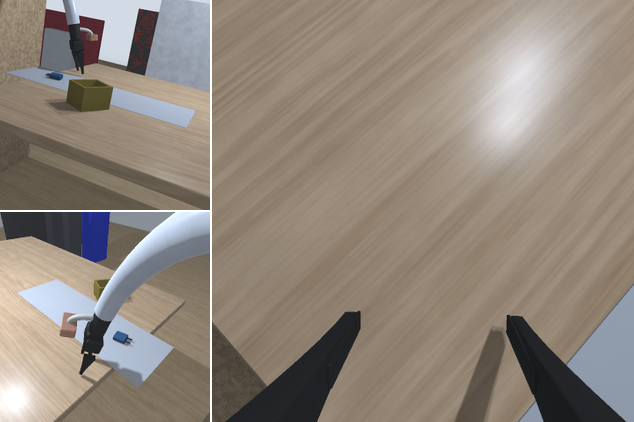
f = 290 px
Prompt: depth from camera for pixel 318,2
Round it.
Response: Somewhere near 16 cm.

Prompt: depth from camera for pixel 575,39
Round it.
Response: Somewhere near 16 cm.

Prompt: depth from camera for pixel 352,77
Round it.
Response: Somewhere near 15 cm.

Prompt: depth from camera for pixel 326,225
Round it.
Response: Somewhere near 14 cm.

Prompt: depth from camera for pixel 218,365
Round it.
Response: Somewhere near 61 cm.

